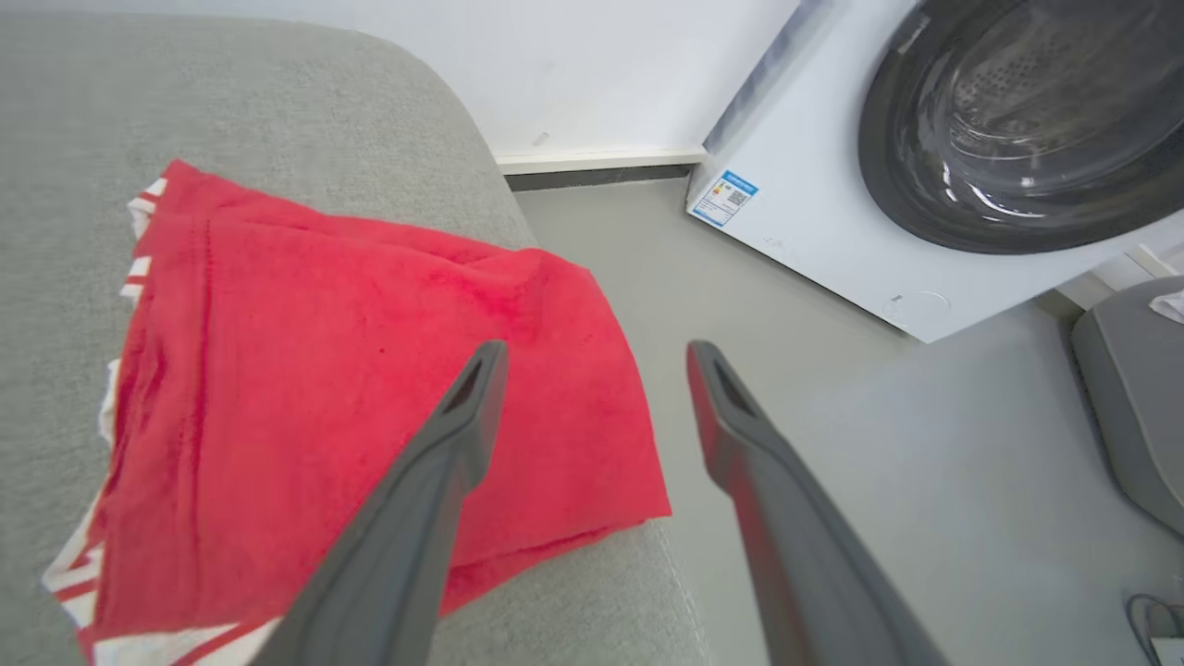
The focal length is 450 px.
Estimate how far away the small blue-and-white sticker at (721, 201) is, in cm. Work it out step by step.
Real size ≈ 10.6 cm
Endpoints: (704, 220), (743, 179)
Size in pixels = √((743 - 704)² + (220 - 179)²) = 57 px
Depth = focal length × real size / size in pixels = 450 × 10.6 / 57 = 83.7 cm
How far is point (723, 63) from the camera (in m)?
0.717
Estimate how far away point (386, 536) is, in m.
0.063
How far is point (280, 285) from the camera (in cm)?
16.9
